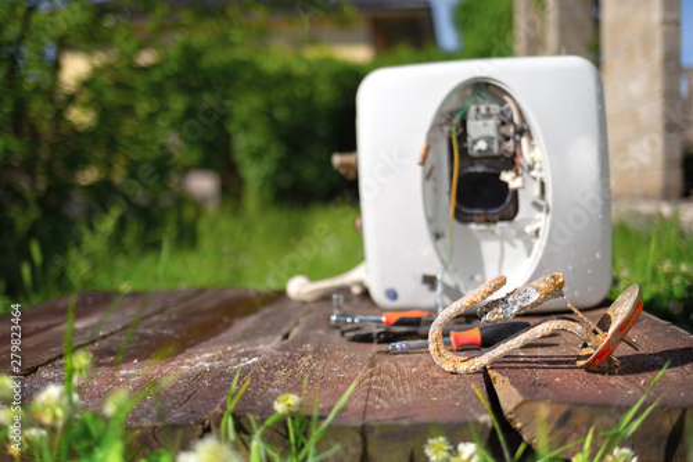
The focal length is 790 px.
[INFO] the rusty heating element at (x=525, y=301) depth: 33.1 in
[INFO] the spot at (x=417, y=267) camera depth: 42.0 in
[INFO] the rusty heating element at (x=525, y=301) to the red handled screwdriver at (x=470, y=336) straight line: 4.6 in
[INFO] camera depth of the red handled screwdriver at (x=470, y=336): 36.9 in
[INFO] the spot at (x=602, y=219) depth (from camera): 40.7 in
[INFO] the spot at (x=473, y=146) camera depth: 42.2 in
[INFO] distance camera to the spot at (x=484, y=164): 42.9 in
